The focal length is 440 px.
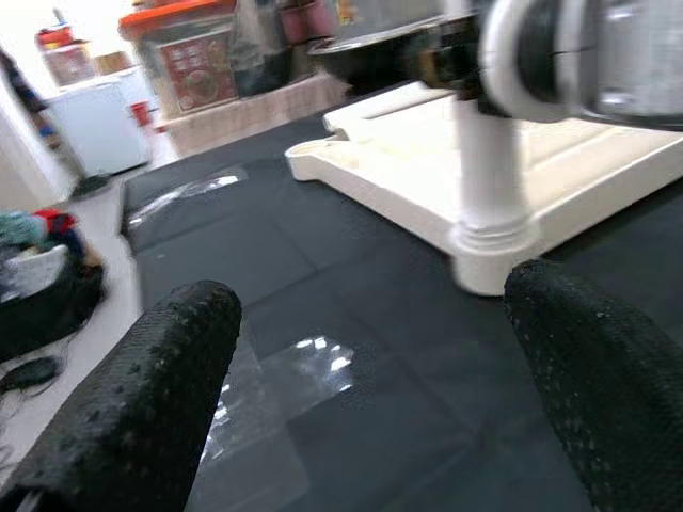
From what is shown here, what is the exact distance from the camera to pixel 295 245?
1.403ft

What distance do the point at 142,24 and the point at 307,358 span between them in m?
1.204

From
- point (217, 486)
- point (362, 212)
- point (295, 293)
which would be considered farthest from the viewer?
point (362, 212)

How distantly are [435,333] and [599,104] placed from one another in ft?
0.560

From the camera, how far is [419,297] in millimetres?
320

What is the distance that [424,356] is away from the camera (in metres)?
0.271

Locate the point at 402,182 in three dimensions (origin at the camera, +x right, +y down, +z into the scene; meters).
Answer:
(0.054, -0.069, 0.407)

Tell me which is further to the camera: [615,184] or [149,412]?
[615,184]

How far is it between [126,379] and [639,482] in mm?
76

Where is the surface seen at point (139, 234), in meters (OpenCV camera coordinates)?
(-0.257, -0.028, 0.538)

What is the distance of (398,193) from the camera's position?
15.26 inches

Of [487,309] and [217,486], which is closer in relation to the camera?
[217,486]

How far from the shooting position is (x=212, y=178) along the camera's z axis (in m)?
0.658

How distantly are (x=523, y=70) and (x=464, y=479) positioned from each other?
0.187 m

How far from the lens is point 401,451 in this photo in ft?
0.728

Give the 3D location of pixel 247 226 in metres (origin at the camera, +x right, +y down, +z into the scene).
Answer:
(-0.110, -0.033, 0.487)

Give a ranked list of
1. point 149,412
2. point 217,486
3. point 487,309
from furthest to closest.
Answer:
1. point 487,309
2. point 217,486
3. point 149,412

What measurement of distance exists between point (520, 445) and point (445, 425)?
0.038 metres

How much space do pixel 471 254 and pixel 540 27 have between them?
15.0 cm

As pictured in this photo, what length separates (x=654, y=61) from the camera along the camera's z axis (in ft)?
0.456

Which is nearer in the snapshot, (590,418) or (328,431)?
(590,418)

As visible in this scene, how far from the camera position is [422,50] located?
0.224 m

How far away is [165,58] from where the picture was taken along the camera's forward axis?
1189mm
